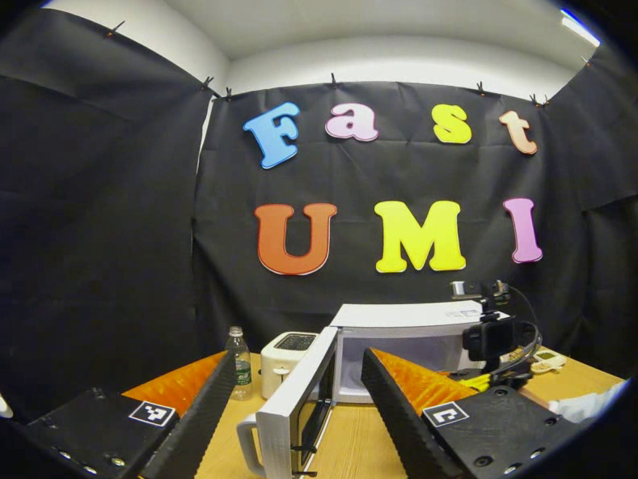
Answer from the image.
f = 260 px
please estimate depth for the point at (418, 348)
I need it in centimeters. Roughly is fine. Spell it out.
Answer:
Forty-seven centimetres.
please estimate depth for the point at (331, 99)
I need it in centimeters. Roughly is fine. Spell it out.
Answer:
One hundred nine centimetres.
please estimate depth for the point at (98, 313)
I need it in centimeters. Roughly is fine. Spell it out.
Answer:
Fifty-seven centimetres.
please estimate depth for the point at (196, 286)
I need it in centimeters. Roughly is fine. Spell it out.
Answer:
Ninety-three centimetres.
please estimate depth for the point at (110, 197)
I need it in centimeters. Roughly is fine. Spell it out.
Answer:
Sixty-five centimetres.
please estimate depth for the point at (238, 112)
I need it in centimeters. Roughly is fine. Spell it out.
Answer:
One hundred eleven centimetres.
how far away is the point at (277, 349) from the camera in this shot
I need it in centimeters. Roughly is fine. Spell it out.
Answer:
Fifty-two centimetres.
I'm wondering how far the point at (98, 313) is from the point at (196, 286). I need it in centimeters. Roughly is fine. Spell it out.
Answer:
Forty-three centimetres.
